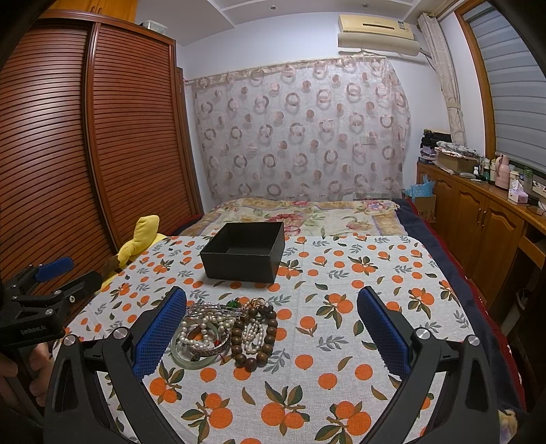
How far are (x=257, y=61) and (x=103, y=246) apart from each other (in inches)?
86.89

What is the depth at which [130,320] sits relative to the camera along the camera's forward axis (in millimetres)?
276

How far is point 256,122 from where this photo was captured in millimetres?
2004

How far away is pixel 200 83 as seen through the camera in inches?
74.24

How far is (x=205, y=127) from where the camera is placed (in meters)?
2.113

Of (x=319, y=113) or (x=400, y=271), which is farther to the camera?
(x=319, y=113)

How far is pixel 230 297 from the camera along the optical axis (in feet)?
1.066

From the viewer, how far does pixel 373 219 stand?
1165 mm

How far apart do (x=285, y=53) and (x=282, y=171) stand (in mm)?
1357

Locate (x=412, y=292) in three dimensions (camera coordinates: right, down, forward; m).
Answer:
(0.223, 0.098, 0.270)

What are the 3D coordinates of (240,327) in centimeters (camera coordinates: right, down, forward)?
(-4.2, 12.9, 25.7)

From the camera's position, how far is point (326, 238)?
462 mm

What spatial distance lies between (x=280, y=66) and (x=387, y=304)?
2.301m

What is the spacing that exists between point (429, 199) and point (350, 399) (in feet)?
6.228

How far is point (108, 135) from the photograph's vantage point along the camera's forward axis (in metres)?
0.689

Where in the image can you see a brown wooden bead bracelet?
[257, 336]

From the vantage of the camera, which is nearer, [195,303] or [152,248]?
[195,303]
